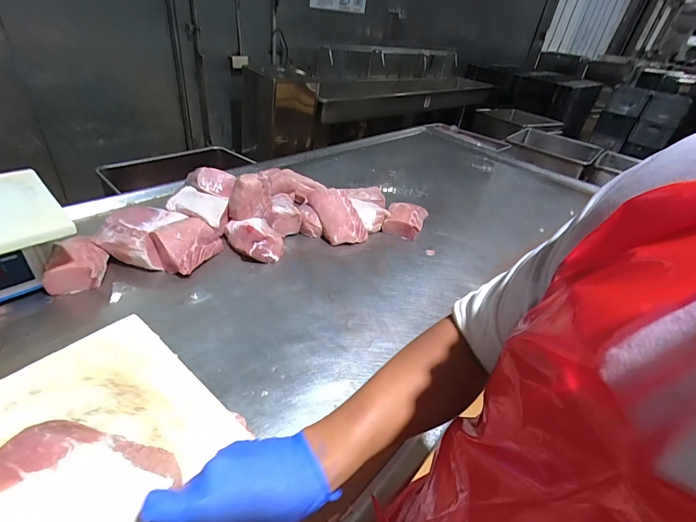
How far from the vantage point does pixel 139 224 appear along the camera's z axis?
983 millimetres

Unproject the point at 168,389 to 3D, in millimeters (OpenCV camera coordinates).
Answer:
(-226, 162, 449)

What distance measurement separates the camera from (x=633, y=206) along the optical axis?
0.205 m

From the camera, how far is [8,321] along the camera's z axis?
0.738m

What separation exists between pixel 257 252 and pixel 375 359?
42.5 centimetres

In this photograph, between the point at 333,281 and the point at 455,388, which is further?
the point at 333,281

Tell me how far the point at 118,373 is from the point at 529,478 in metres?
0.478

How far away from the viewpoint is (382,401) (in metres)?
0.344

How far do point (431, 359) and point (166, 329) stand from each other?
2.023 ft

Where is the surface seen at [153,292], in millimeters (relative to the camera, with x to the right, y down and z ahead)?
(-470, 76, 864)

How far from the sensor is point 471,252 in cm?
119.2

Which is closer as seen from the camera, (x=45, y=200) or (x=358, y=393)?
(x=358, y=393)

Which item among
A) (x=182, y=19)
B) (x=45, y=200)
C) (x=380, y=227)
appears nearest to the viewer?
(x=45, y=200)

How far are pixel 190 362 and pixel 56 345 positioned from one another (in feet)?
1.019

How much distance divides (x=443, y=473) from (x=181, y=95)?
2.760 m

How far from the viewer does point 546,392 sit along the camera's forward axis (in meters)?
0.204

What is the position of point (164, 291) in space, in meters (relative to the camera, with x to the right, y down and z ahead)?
(-0.442, 0.075, 0.859)

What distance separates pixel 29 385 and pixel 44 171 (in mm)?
2291

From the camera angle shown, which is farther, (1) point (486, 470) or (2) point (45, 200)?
(2) point (45, 200)

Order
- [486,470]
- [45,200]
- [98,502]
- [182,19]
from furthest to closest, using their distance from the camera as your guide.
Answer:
[182,19] > [45,200] > [98,502] > [486,470]

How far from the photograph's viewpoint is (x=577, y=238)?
0.246 metres

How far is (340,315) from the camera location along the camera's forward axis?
845 mm

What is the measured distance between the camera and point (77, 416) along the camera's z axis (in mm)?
417
